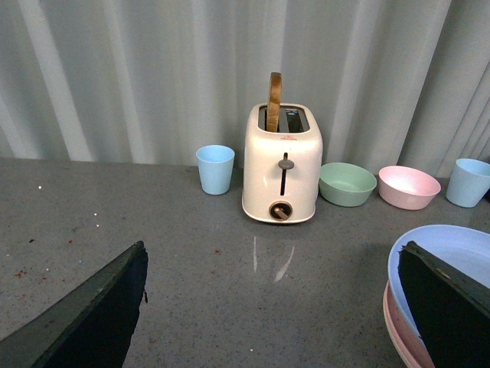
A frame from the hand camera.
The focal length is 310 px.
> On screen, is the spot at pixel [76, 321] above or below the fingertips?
The spot at pixel [76, 321] appears below the fingertips in the camera image.
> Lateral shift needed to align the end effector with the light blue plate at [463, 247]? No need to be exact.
28 centimeters right or so.
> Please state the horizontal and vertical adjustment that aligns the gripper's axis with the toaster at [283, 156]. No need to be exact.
You'd move 5 centimeters right and 13 centimeters down.
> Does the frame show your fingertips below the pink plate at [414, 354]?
No.
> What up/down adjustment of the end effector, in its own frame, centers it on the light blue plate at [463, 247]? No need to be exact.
The gripper should go 19 centimeters down.
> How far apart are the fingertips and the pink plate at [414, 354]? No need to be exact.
29 centimeters away.
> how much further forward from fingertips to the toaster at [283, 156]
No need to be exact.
Approx. 36 centimeters.
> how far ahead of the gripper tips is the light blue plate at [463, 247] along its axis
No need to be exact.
I'd say 23 centimeters.
